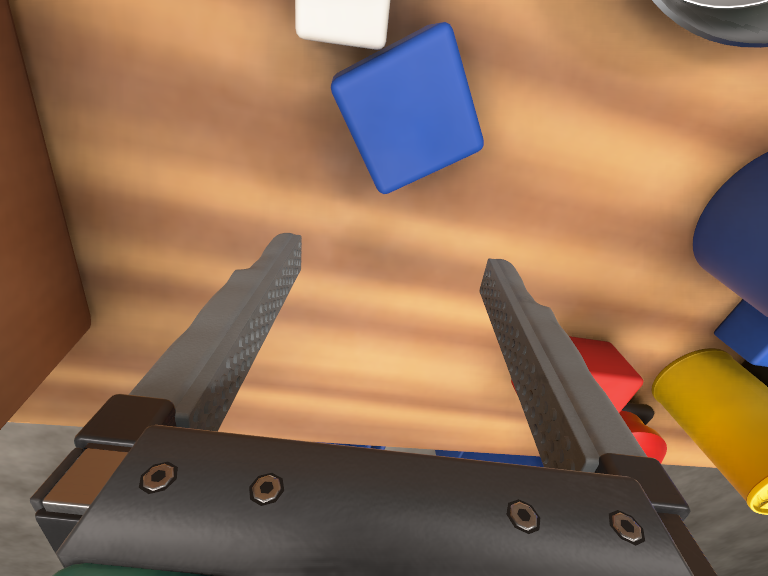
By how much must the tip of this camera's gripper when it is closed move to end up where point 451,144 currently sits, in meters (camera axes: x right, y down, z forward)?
(0.024, -0.049, -0.010)

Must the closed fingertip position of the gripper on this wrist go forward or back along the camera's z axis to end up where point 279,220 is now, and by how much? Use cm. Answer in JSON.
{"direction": "forward", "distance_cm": 3.2}

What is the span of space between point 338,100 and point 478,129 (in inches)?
2.27

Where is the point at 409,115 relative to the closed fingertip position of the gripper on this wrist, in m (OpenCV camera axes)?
(0.006, -0.057, -0.018)

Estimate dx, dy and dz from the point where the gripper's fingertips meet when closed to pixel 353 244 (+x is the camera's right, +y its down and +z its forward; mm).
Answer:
(-21, -13, 44)

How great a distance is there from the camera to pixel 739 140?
7.83 inches

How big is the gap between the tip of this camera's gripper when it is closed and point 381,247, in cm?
4.8

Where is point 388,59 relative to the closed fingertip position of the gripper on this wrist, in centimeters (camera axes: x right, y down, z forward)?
(-0.2, -7.3, -2.9)

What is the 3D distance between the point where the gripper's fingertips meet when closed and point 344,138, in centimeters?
6.6

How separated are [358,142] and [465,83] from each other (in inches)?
1.85

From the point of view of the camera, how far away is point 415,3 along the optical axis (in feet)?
0.51

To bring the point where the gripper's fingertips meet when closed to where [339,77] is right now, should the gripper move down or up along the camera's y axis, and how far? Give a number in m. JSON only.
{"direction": "up", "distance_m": 0.068}

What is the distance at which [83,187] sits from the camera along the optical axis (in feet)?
0.60

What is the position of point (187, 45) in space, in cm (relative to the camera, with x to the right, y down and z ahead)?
(-8.1, -9.9, 15.6)

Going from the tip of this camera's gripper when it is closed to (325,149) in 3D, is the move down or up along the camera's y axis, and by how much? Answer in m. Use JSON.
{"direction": "up", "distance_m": 0.056}

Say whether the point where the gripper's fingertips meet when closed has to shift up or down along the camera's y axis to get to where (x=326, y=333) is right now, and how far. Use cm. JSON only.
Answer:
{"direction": "down", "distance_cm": 4.0}

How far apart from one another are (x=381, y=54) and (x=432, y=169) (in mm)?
47

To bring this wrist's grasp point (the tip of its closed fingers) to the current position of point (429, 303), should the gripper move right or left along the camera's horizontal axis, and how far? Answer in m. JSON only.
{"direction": "right", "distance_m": 0.025}

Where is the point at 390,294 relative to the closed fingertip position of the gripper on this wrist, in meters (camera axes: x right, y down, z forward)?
(0.000, 0.015, 0.064)

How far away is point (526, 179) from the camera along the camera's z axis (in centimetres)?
20.0
